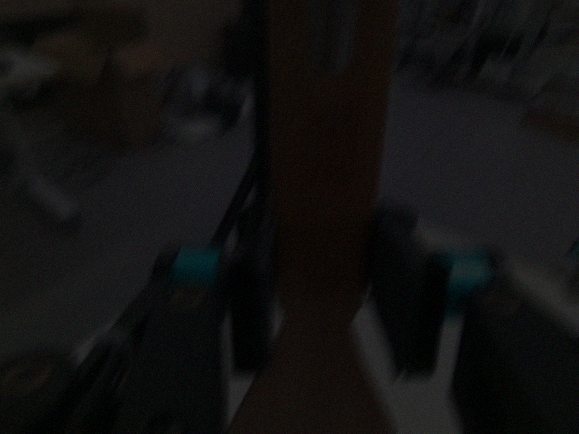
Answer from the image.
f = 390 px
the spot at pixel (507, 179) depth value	2.09m
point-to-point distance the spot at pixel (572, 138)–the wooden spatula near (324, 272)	3.08m
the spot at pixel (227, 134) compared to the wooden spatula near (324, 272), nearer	The wooden spatula near (324, 272)
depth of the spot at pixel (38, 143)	2.24m
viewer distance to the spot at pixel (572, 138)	2.53m
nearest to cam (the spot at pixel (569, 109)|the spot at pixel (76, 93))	The spot at pixel (76, 93)
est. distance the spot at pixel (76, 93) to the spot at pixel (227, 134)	0.85m
